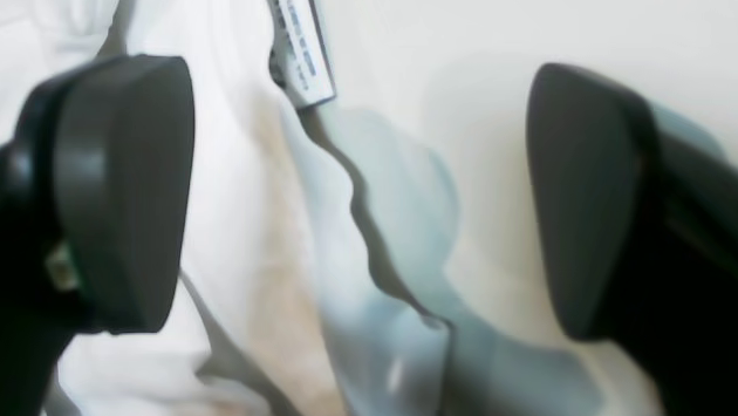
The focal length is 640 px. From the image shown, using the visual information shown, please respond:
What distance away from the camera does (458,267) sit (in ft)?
0.43

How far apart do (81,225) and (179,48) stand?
10.6cm

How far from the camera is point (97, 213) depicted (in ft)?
0.24

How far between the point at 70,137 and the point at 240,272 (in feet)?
0.32

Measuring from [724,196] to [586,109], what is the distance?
0.81 inches

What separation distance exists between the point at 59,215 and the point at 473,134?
0.08 metres

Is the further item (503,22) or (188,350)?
(188,350)

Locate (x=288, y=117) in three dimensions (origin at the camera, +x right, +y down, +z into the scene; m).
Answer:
(-0.018, -0.021, 0.145)

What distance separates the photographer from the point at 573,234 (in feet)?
0.29

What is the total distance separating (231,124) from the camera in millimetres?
160

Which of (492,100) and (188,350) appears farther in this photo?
(188,350)

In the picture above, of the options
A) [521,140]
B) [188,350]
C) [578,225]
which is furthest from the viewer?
[188,350]

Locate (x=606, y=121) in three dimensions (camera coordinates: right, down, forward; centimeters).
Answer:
(2.9, -1.1, 8.0)

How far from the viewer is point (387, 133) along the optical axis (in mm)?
137

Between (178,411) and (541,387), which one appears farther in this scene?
(178,411)

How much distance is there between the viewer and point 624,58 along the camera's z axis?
0.11 m

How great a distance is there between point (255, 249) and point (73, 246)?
8.8cm

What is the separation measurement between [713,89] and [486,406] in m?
0.07

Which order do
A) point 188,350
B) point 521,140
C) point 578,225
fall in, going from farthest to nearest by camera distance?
point 188,350
point 521,140
point 578,225

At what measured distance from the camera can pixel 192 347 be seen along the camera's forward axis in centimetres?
17.6

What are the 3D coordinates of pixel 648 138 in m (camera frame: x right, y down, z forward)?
(0.033, -0.008, 0.075)

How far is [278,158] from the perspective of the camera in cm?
15.3

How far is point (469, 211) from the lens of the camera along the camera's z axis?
5.07 inches
